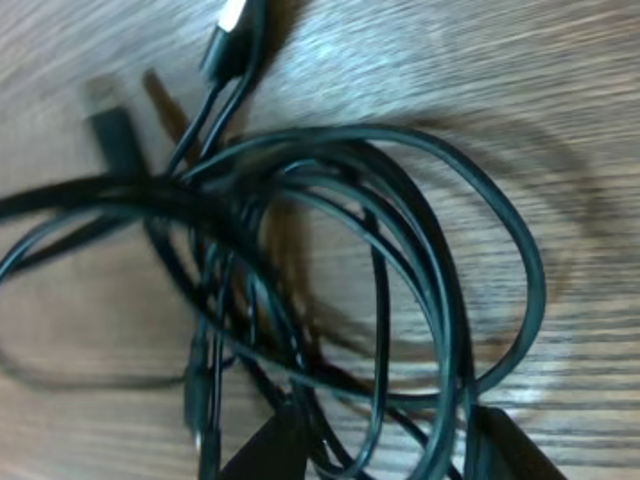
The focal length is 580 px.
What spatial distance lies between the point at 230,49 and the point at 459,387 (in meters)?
0.112

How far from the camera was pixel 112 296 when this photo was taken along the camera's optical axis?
10.59 inches

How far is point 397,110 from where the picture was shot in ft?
0.497

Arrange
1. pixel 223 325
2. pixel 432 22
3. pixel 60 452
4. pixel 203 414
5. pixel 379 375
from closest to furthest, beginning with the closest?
pixel 432 22
pixel 379 375
pixel 223 325
pixel 203 414
pixel 60 452

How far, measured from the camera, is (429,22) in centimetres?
13.8

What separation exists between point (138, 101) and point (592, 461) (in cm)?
18.6

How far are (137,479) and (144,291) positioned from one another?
0.123 m

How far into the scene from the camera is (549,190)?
134 millimetres

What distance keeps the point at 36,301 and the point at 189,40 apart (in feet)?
0.614

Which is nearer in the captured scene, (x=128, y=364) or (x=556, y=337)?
(x=556, y=337)

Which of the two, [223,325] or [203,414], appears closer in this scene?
[223,325]

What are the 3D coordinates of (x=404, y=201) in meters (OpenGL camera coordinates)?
(0.021, 0.010, -0.144)

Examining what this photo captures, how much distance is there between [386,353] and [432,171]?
59 mm

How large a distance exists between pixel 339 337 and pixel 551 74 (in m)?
0.107

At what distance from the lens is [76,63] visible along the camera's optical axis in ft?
0.744

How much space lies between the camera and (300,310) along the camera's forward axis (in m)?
0.198

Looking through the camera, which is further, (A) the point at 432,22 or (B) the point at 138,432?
(B) the point at 138,432

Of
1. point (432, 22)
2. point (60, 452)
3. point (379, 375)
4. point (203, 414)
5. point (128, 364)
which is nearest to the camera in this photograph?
point (432, 22)

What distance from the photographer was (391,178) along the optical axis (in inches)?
5.74

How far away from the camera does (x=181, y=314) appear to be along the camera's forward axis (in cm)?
24.2

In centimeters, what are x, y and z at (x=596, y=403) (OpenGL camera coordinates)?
(7.2, -4.3, -14.5)

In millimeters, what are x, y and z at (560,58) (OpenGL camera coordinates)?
(53, 40, -122)

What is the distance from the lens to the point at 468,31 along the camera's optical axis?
5.23 inches
